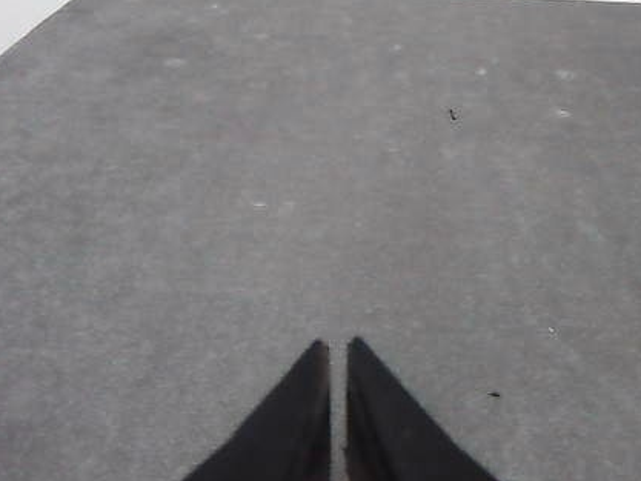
The camera sees pixel (6, 331) at a depth of 30.5 centimetres.
Comparing how far pixel (96, 26) and pixel (517, 424) are from the camera, the farther is pixel (96, 26).
In terms of distance to the camera, between pixel (111, 325) and pixel (488, 234) the larger belongs to pixel (488, 234).
The segment joining pixel (6, 331) and pixel (111, 325) has a length of 4.3 centimetres.
The real-world distance between pixel (517, 424) and pixel (488, 234) is approximately 12.3 centimetres.
Pixel (317, 431) sits 9.9 centimetres from the camera.
Pixel (405, 177) is at a depth of 41.0 centimetres.
